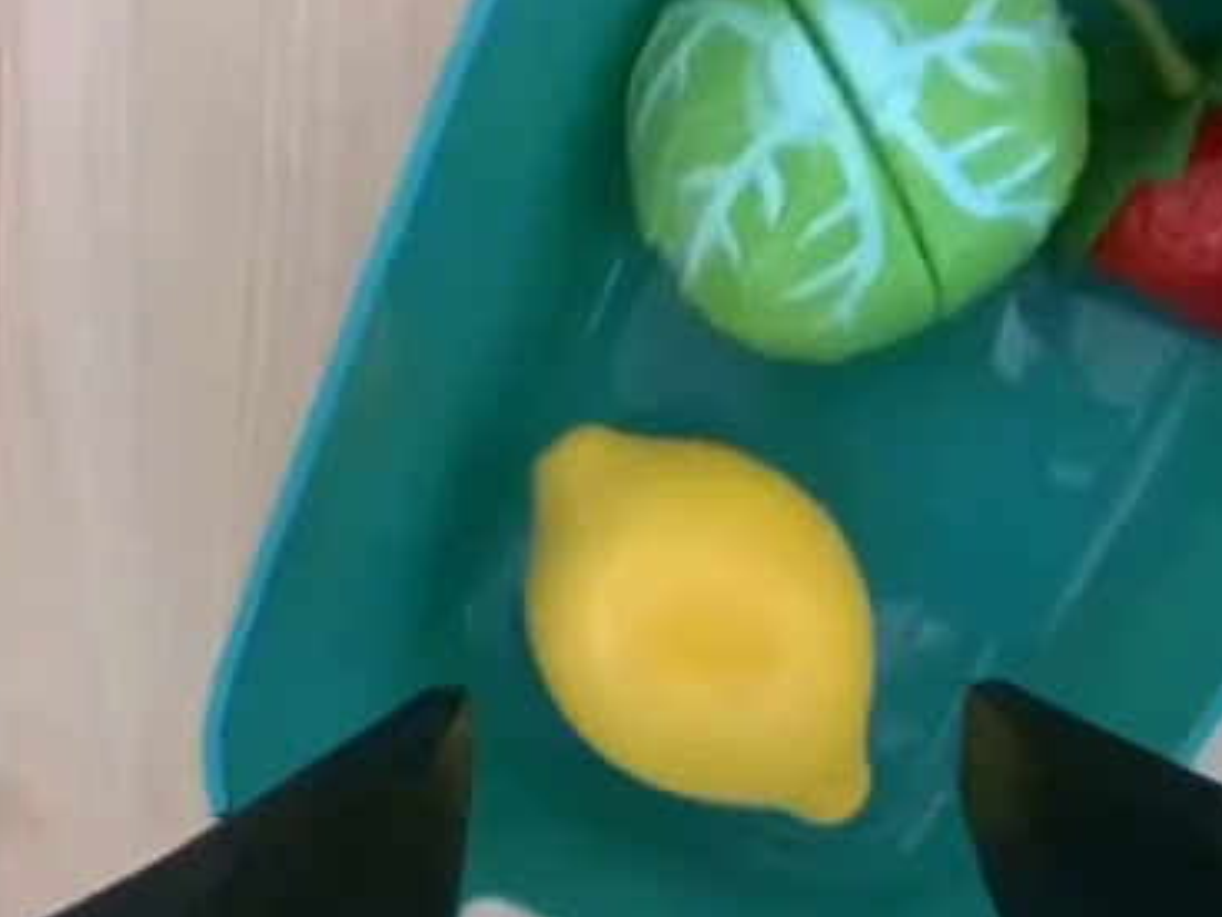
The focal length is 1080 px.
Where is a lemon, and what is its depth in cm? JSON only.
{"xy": [702, 636], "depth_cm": 12.1}
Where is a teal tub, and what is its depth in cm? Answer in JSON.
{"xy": [376, 609], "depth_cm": 14.4}
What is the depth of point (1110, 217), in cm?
12.4
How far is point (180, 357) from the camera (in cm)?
17.5
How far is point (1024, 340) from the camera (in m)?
0.150
